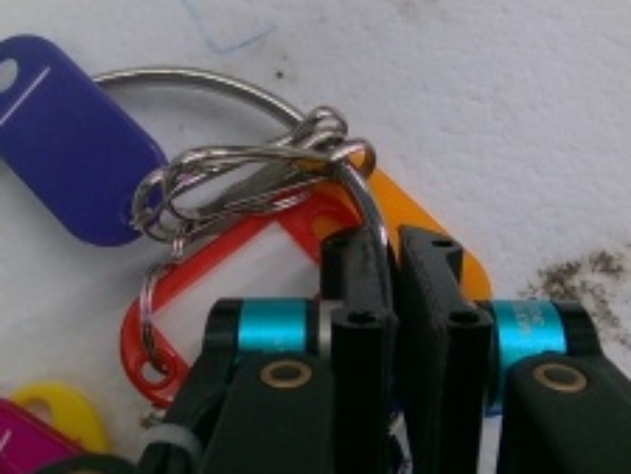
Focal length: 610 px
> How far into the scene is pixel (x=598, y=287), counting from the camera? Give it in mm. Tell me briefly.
The z-distance from the camera to pixel (x=598, y=287) is 122 millimeters.
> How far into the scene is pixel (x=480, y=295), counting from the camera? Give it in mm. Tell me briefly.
The z-distance from the camera to pixel (x=480, y=295) is 119 millimeters.
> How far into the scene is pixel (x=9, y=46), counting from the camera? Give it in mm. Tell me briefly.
The z-distance from the camera to pixel (x=9, y=46) is 114 millimeters.
